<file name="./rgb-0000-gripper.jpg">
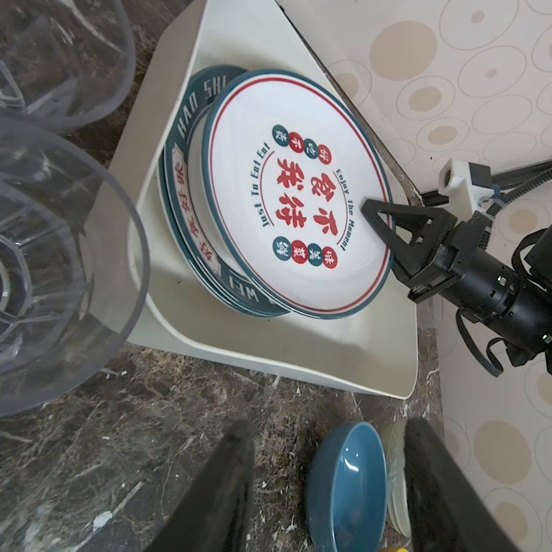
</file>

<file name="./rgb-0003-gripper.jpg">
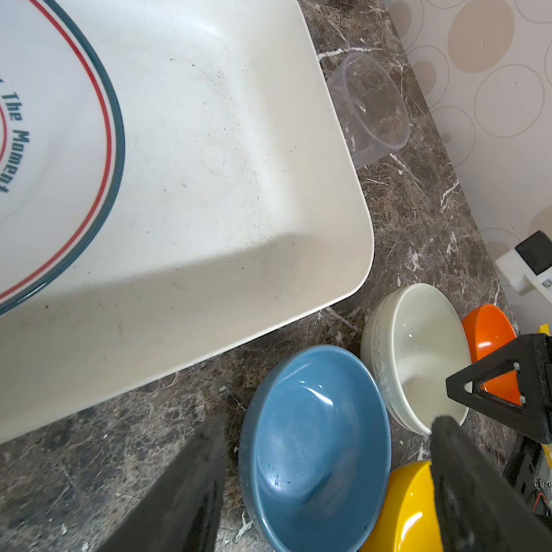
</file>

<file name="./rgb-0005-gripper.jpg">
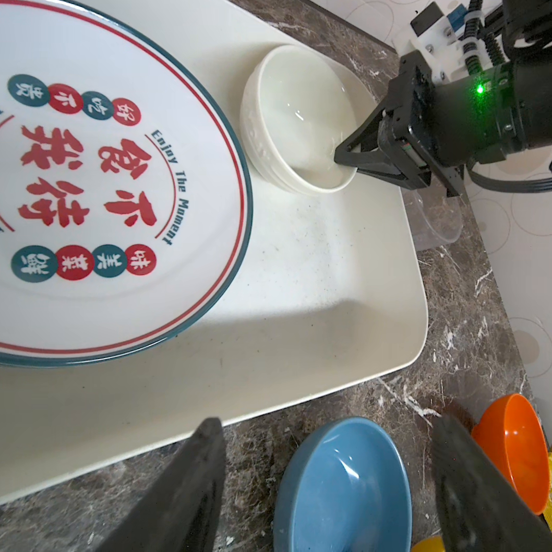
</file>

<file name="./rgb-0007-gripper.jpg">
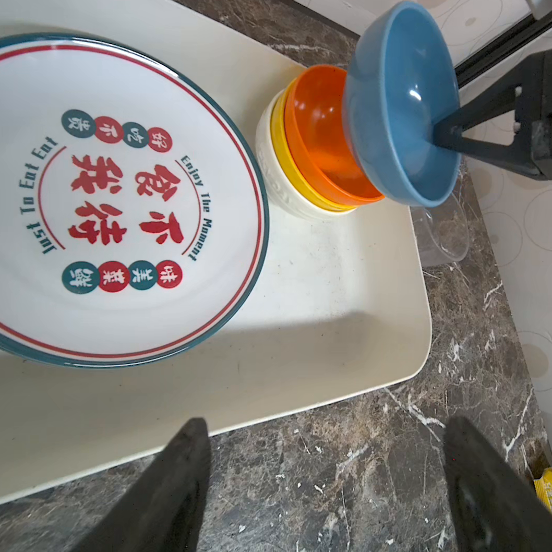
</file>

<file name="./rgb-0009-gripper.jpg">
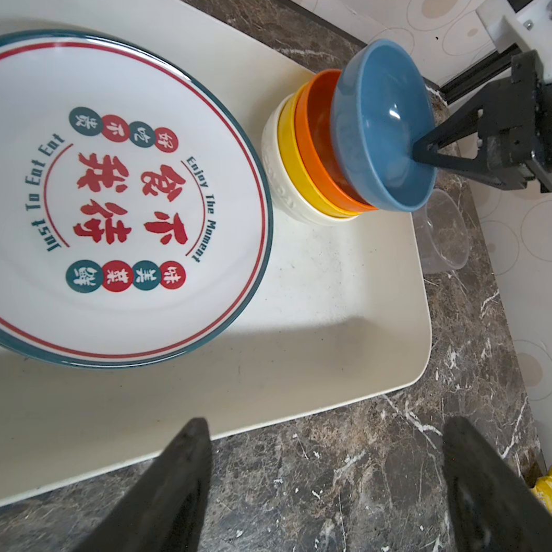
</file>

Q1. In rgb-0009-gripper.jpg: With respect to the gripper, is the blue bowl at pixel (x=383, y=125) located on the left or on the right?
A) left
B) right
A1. B

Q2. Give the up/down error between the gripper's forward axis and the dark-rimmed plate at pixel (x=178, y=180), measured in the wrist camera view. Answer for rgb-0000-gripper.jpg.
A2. 1.7 centimeters up

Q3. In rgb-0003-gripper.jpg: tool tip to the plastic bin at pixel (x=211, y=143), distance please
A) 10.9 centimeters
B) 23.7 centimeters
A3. B

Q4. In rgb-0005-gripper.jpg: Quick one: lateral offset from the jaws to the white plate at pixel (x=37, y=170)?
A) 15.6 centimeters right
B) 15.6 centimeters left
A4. B

